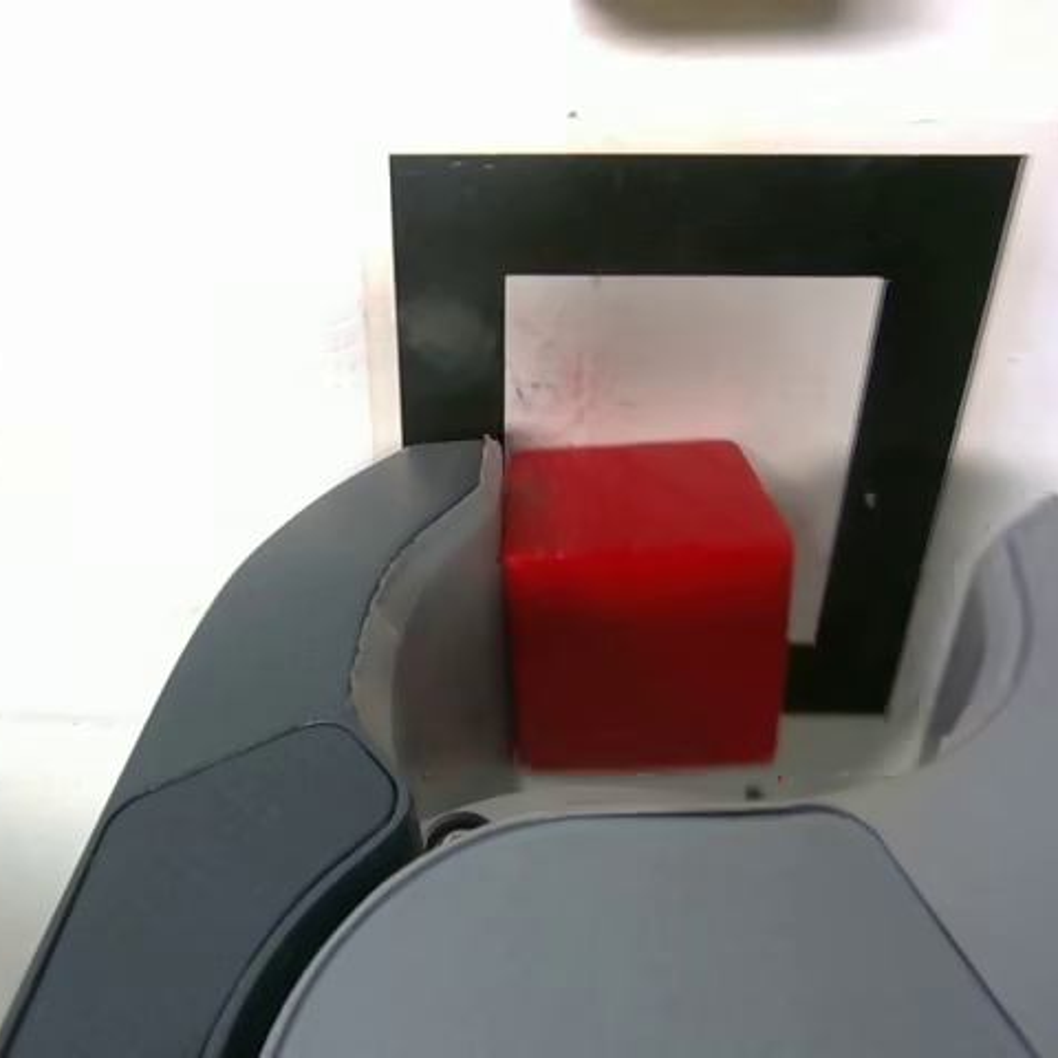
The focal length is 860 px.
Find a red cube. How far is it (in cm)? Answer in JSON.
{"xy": [644, 552], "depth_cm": 11.5}
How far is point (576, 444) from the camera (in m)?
0.15
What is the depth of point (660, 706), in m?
0.12
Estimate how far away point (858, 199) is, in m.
0.13
